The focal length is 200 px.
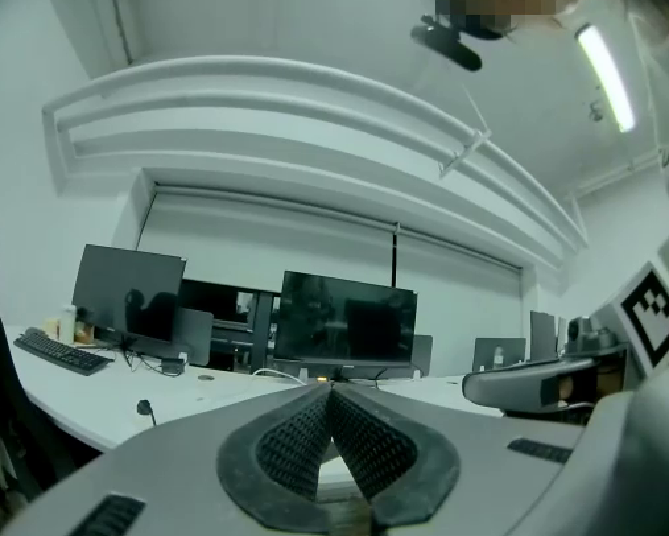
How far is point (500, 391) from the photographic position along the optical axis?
0.106 m

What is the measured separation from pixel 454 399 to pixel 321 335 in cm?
60.7

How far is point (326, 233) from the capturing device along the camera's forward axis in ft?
4.244

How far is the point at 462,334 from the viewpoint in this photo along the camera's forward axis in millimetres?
1421

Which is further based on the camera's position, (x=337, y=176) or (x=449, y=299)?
(x=449, y=299)

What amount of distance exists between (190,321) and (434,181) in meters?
1.612

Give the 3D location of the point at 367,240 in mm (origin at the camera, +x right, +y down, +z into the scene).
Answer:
(226, -188, 1365)

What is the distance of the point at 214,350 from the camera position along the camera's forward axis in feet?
3.338

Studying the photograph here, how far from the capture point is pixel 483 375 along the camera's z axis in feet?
0.405

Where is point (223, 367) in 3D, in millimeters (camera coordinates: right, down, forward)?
(-664, 588, 1002)

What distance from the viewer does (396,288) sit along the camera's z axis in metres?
0.862

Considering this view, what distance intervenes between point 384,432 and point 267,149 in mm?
1323

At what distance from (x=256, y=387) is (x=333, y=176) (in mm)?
1186

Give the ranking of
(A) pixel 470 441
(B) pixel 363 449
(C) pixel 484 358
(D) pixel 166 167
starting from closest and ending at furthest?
(A) pixel 470 441, (B) pixel 363 449, (D) pixel 166 167, (C) pixel 484 358

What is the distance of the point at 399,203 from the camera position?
4.127 feet

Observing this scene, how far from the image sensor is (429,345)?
38.95 inches

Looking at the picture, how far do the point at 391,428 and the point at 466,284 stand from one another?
1.863 meters

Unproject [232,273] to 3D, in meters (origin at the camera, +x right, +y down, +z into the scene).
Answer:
(-0.588, 0.027, 1.075)

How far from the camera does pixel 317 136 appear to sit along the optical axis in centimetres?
107.2

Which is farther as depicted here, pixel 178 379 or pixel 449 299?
pixel 449 299

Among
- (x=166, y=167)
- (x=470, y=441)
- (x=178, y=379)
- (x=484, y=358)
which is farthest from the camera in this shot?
(x=484, y=358)

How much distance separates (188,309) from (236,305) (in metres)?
0.392

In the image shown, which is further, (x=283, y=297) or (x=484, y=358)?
(x=484, y=358)
